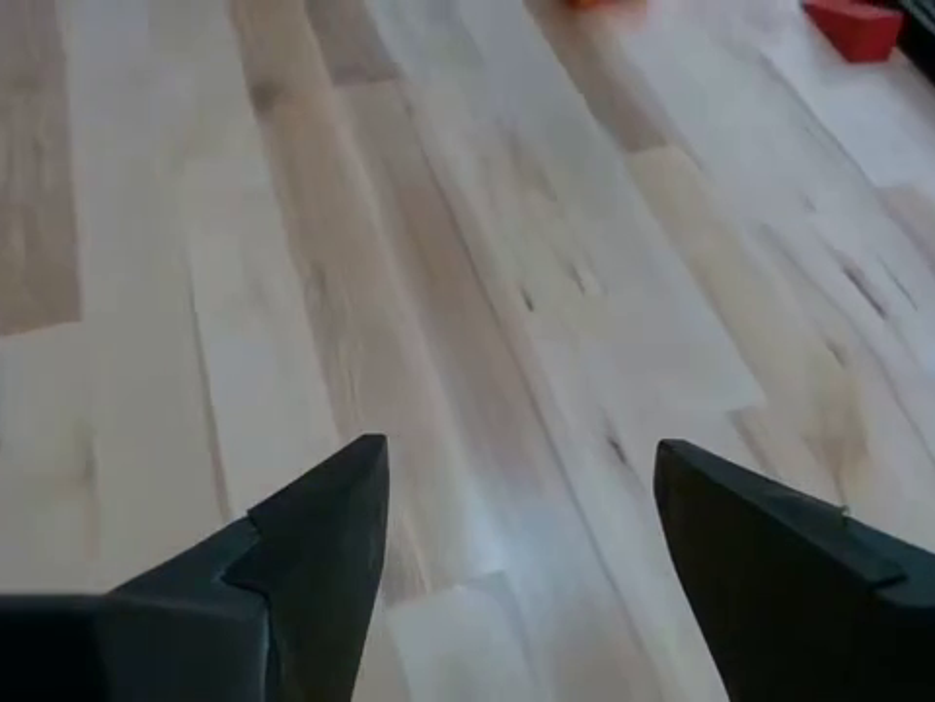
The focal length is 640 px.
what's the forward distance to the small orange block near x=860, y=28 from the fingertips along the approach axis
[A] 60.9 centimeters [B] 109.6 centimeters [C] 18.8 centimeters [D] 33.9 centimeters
D

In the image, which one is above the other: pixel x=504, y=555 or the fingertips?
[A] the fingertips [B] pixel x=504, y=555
A

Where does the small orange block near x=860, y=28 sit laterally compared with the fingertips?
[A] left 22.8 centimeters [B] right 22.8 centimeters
B

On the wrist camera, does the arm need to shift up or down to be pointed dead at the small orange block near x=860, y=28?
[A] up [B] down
A

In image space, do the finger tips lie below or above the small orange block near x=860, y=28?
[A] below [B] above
A

